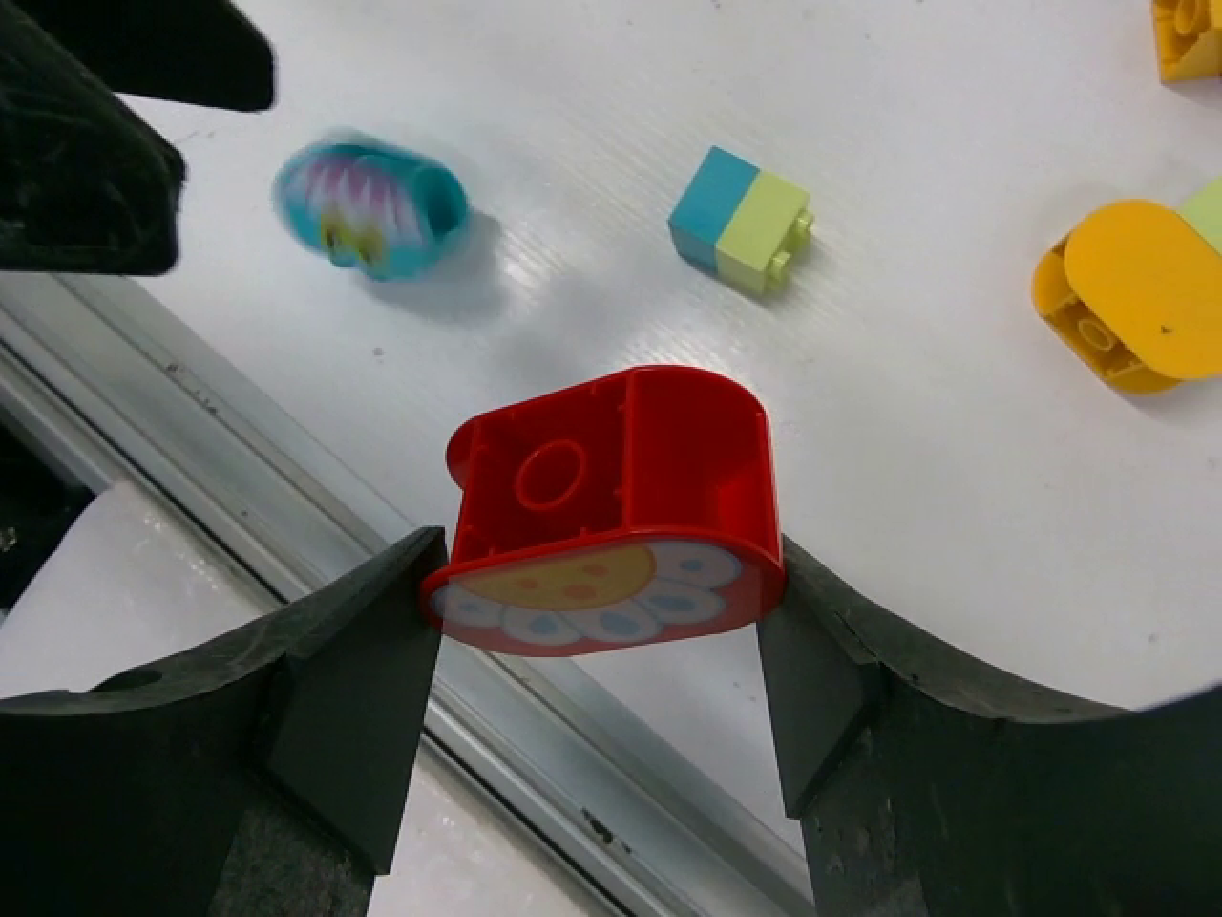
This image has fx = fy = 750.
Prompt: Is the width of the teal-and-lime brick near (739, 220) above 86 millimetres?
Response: no

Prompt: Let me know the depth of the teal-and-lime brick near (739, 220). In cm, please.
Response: 25.5 centimetres

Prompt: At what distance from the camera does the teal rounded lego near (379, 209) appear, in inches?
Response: 10.5 inches

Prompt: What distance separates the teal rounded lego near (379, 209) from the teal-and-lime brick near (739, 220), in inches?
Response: 5.0 inches

